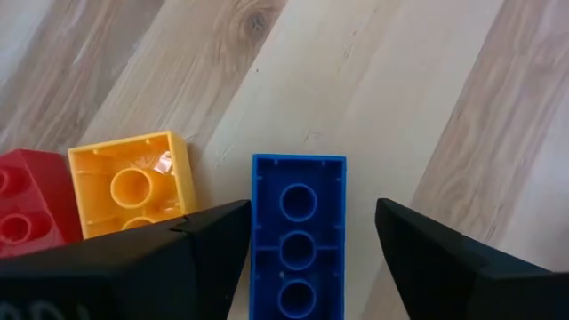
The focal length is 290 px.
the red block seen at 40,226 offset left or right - left: 0.095m
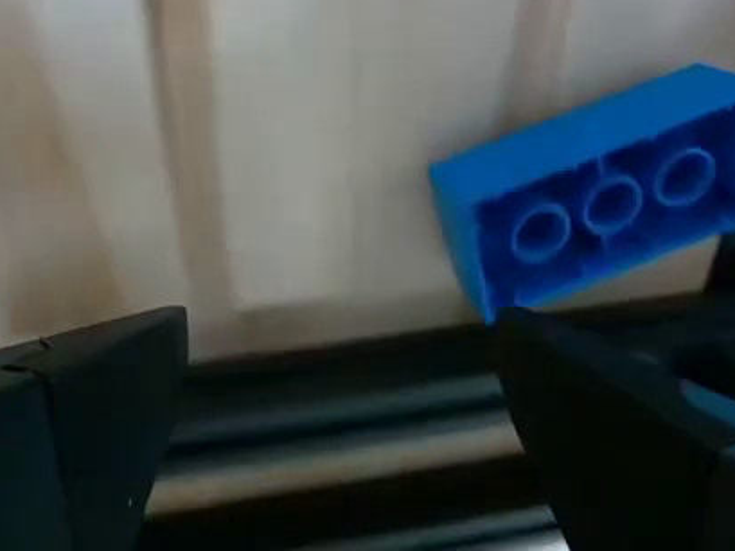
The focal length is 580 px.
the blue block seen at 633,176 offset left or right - right: 0.061m
